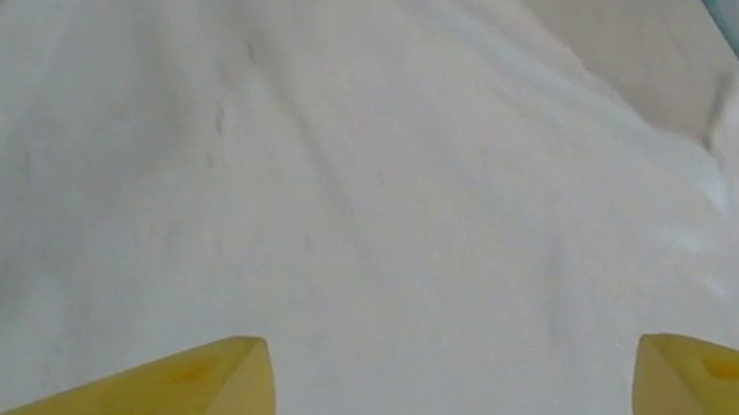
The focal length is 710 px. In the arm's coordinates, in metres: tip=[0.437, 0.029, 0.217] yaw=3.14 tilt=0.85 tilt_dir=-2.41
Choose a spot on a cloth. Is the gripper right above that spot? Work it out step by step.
Cloth: pixel (331, 212)
Where the gripper would land: (82, 240)
Gap right in the image ≈ 0.098 m
Gap up in the image ≈ 0.004 m
Image right, in the arm's axes = (cos(yaw), sin(yaw)) = (cos(3.14), sin(3.14)) = (-1.000, 0.002)
Image up, in the arm's axes = (-sin(yaw), cos(yaw)) = (-0.002, -1.000)
Move = gap right * image right + gap up * image up = 0.098 * (-1.000, 0.002) + 0.004 * (-0.002, -1.000) = (-0.098, -0.004) m
Goal = tip + move = (0.437, 0.029) + (-0.098, -0.004) = (0.339, 0.025) m
Length of the move = sqrt((-0.098)^2 + (-0.004)^2) = 0.098 m
Lined up (within 0.02 m)? 0.098 >= 0.02, so no
